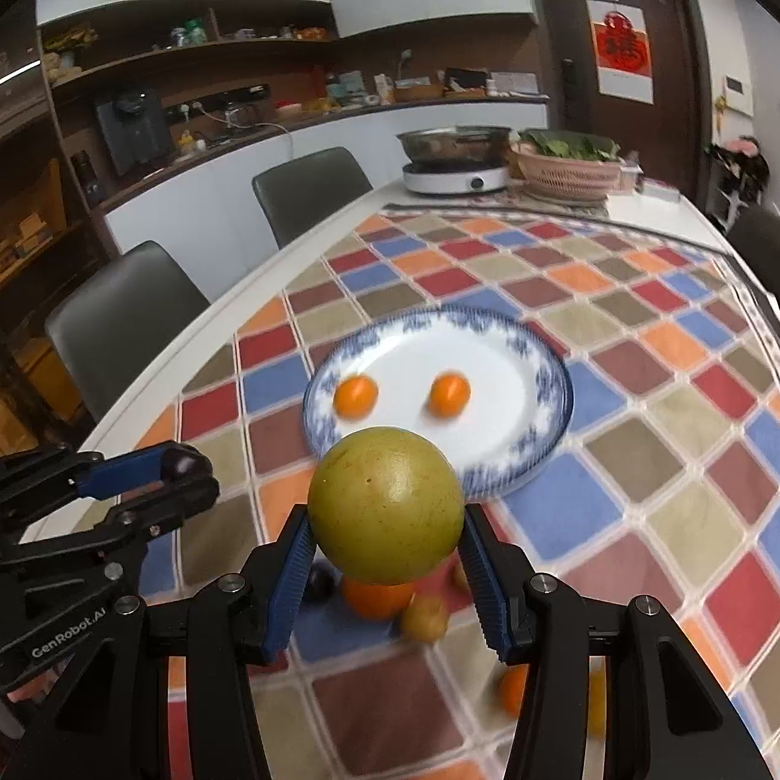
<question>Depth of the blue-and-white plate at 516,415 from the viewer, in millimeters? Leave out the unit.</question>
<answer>266</answer>
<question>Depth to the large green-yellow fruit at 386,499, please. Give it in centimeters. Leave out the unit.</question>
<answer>9.6</answer>
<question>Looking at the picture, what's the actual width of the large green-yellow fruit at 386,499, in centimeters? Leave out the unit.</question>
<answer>4.6</answer>
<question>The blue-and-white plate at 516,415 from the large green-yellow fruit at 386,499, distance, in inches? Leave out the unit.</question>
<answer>7.7</answer>
